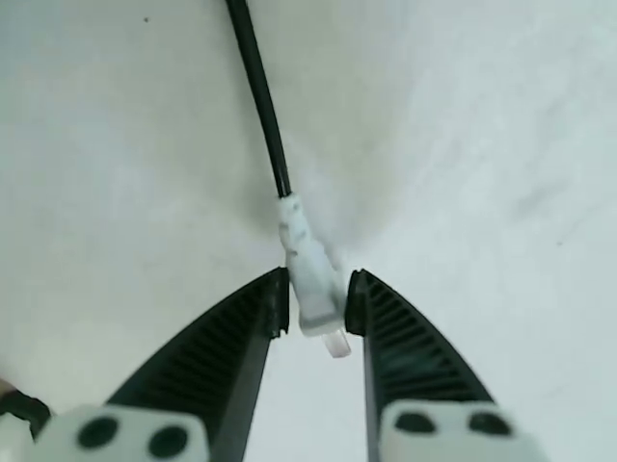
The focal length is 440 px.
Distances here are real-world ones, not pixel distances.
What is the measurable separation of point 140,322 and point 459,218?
11.1 cm

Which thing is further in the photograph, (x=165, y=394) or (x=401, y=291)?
(x=401, y=291)

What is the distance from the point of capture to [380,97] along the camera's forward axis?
4.48 inches

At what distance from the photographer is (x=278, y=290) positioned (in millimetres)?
122

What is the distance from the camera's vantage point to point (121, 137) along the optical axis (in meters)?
0.12

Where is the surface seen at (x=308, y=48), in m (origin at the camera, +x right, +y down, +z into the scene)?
(0.001, -0.044, 0.108)

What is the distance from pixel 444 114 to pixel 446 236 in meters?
0.04

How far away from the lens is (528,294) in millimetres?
141

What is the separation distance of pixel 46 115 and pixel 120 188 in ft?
0.09

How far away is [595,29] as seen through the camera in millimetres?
105

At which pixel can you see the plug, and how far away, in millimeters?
(310, 290), 127 millimeters

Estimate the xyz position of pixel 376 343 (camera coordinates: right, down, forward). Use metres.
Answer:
(0.017, 0.027, 0.099)

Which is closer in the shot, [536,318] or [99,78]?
[99,78]

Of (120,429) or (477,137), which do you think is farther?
(477,137)

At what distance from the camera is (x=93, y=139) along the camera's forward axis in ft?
0.40

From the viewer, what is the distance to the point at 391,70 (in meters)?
0.11

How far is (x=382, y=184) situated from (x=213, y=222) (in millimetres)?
51

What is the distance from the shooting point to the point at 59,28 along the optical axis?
4.29 inches
